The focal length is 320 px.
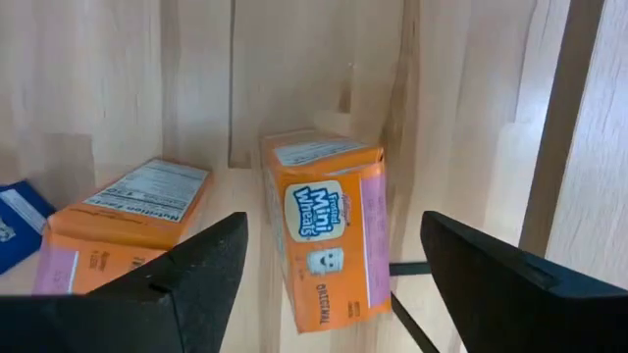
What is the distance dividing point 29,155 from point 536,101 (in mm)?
377

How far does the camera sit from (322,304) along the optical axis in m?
0.12

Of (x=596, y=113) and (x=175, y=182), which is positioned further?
(x=175, y=182)

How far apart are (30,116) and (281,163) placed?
183 millimetres

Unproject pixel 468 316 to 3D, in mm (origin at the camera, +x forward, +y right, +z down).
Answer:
(81, 40, 36)

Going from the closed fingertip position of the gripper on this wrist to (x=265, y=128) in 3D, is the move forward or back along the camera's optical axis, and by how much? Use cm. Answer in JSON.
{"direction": "forward", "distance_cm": 11.9}

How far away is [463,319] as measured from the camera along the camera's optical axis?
0.08 meters

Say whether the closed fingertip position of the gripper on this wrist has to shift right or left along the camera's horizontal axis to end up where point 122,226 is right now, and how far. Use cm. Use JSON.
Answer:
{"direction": "left", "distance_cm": 7.8}

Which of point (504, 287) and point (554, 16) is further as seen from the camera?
point (554, 16)

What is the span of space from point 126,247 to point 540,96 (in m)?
0.31

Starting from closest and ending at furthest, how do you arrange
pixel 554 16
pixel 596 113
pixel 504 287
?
pixel 504 287 < pixel 596 113 < pixel 554 16

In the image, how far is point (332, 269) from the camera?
0.399ft

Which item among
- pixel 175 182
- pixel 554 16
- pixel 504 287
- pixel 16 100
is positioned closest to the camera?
pixel 504 287

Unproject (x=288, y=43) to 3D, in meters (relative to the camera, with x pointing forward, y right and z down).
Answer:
(0.220, -0.016, -0.091)

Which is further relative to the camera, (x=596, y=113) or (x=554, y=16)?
(x=554, y=16)

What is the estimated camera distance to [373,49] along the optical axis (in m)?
0.23

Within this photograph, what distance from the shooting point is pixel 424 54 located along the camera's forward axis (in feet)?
0.79

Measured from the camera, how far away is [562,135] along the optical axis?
107 mm

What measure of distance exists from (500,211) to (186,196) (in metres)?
0.26

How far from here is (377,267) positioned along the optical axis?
127 mm

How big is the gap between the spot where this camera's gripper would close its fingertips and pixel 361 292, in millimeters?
34

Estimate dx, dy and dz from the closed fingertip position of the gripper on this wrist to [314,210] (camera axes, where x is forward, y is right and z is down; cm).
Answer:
(0.7, -1.0, -0.6)

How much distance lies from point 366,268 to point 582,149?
0.09m

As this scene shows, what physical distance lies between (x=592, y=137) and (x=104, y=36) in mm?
253

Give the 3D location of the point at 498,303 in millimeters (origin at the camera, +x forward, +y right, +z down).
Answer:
(70, 41, 28)

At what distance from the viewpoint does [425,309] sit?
286 millimetres

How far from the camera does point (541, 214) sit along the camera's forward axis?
113 mm
